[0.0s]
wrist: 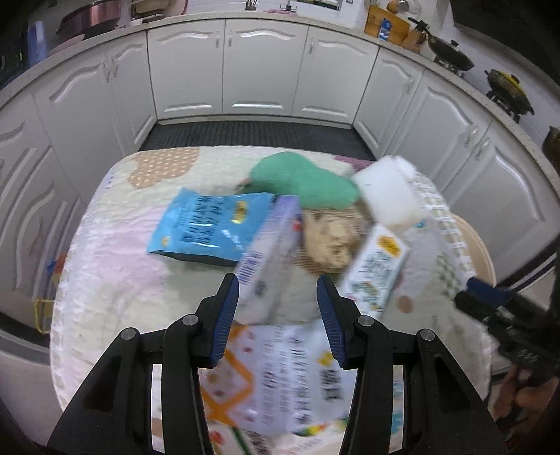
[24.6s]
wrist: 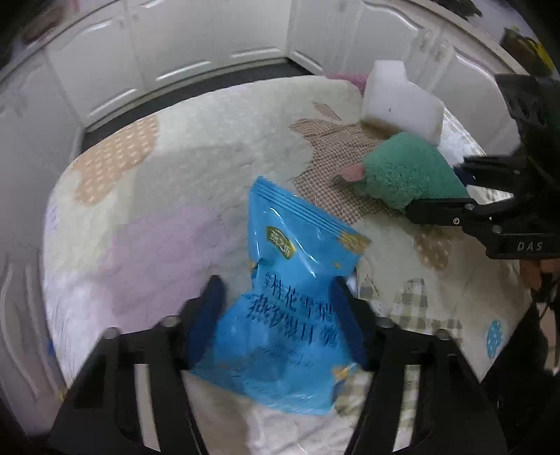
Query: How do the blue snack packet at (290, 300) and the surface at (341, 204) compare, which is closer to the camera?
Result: blue snack packet at (290, 300)
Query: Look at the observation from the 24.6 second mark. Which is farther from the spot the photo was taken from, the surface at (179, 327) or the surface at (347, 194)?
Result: surface at (347, 194)
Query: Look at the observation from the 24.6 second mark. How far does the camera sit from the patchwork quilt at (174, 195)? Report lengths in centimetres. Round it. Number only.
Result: 14
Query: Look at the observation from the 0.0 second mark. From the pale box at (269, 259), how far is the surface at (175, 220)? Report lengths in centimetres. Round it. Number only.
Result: 10
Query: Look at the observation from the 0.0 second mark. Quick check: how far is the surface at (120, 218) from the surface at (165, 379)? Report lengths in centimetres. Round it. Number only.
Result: 23
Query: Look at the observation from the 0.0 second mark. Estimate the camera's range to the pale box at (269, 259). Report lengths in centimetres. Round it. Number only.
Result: 16
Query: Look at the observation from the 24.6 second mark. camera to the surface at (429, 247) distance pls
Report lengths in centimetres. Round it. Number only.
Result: 14
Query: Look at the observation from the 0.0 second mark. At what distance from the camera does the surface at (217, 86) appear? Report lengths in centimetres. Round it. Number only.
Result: 106
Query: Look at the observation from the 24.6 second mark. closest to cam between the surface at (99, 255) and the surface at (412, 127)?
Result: surface at (99, 255)
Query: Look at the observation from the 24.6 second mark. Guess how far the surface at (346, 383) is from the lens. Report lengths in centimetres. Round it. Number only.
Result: 10
